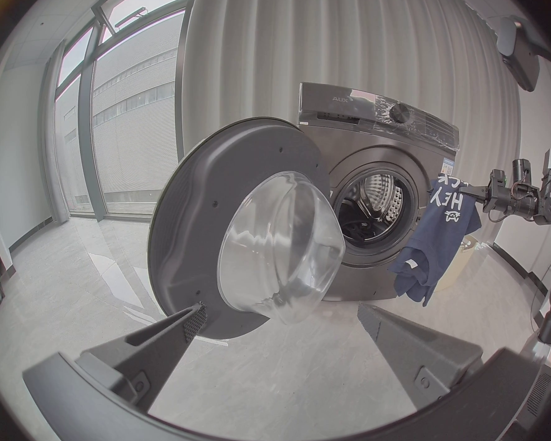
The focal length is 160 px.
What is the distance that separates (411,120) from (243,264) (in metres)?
0.590

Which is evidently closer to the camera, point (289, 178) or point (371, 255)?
point (289, 178)

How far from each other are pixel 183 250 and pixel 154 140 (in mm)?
1398

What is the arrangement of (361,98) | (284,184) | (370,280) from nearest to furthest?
1. (284,184)
2. (361,98)
3. (370,280)

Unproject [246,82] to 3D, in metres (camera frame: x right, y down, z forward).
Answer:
(-0.168, -0.780, 0.734)

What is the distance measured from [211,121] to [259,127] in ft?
2.845

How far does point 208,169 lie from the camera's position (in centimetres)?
15.7

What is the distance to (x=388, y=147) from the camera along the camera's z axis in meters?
0.397

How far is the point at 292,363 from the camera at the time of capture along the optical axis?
1.465 feet

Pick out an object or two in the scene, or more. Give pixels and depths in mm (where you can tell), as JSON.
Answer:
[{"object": "navy shirt", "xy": [441, 236]}, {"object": "door", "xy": [197, 192], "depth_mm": 159}]

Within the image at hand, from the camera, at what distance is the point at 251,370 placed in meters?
0.419

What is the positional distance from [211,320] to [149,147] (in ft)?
4.790

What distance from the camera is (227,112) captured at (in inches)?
31.99

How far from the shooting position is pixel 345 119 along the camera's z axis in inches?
14.76

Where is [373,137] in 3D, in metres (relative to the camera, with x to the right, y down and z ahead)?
(0.280, -0.240, 0.386)

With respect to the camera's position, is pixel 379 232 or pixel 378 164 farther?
pixel 379 232

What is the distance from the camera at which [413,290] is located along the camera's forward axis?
0.375 meters

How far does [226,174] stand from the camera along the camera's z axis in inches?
6.89
